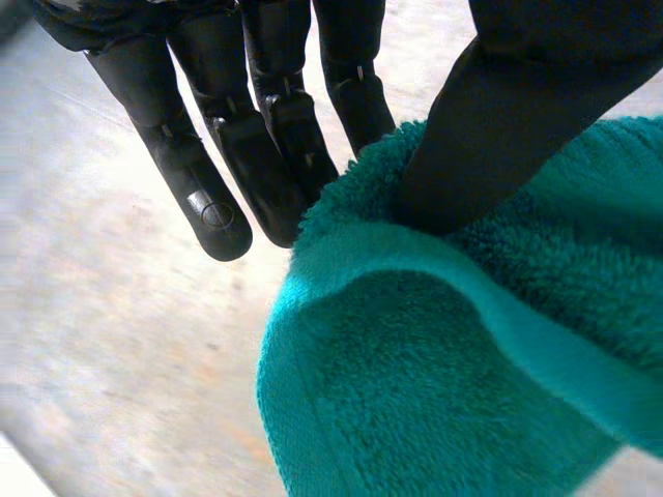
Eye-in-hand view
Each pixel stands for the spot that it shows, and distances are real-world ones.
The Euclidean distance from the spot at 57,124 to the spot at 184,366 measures 641 millimeters.
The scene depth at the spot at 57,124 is 883 millimeters.
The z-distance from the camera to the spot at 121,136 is 838 millimeters.
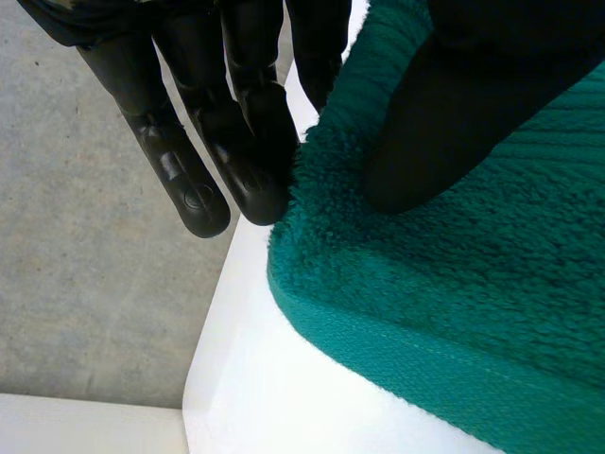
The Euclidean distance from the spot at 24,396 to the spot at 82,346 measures 94 millimeters.
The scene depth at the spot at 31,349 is 510 millimeters.
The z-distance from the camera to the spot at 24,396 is 511 millimeters.
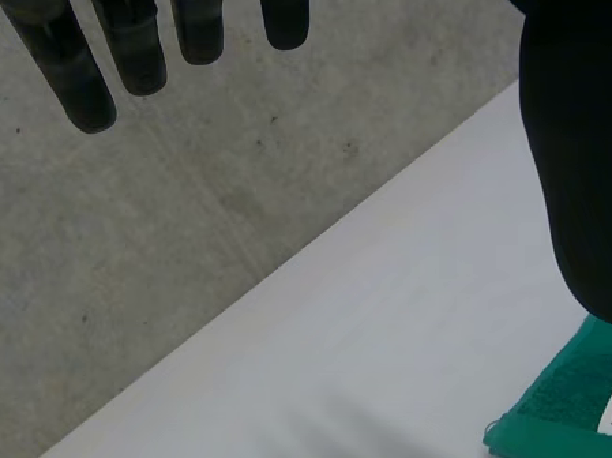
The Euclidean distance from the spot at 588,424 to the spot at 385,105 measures 629 millimeters.
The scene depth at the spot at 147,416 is 527 millimeters.
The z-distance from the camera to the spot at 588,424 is 229 millimeters.
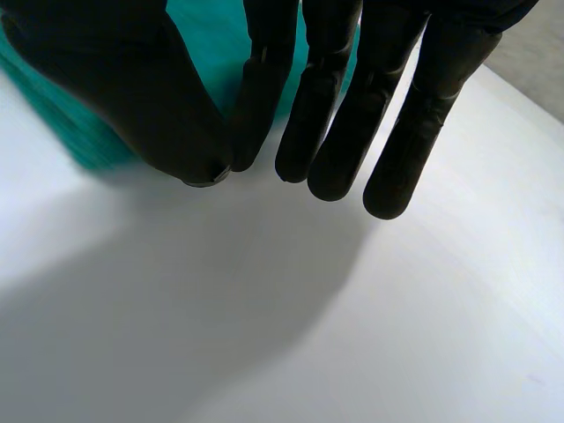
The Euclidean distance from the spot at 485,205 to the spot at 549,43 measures 480 millimeters.
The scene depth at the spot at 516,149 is 346 millimeters.
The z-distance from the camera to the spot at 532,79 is 560 millimeters.
